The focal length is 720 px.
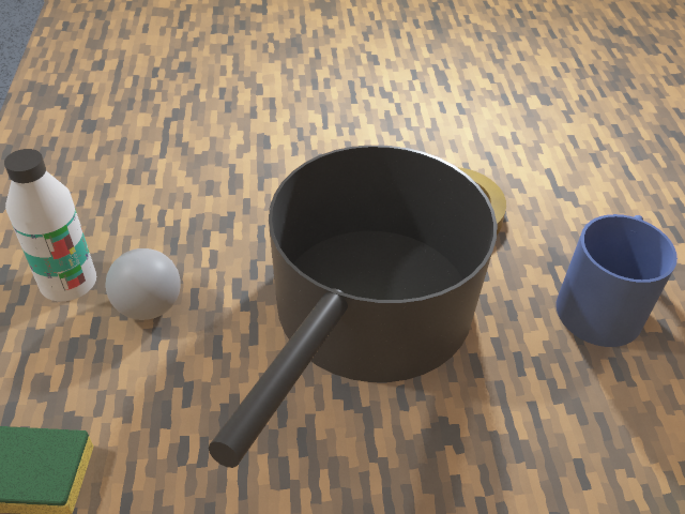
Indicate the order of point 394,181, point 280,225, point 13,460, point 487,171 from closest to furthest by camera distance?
point 13,460 < point 280,225 < point 394,181 < point 487,171

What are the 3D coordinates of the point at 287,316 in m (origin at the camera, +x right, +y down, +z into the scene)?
(-0.050, 0.054, 0.655)

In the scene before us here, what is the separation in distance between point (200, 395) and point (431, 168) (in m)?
0.302

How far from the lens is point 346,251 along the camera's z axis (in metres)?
0.757

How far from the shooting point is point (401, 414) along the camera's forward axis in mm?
628

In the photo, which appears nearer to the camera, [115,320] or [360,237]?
[115,320]

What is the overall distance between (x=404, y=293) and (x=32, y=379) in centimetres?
34.9

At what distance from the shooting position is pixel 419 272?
73.9 cm

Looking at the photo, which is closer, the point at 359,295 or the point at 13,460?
the point at 13,460

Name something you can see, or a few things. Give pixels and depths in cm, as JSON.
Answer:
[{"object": "bottle", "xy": [47, 228], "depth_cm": 63.9}, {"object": "ball", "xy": [142, 284], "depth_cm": 64.7}, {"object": "mug", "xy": [609, 296], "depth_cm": 63.8}, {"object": "sponge", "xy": [17, 470], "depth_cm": 55.9}]

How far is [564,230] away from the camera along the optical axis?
793mm

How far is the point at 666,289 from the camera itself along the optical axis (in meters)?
0.737

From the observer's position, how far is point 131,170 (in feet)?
2.762

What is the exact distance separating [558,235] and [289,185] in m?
0.312

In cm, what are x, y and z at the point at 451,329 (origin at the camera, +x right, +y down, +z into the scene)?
(9.4, 6.3, 62.6)

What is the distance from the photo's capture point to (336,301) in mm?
565

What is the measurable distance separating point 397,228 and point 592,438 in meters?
0.288

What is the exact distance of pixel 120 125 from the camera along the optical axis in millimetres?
900
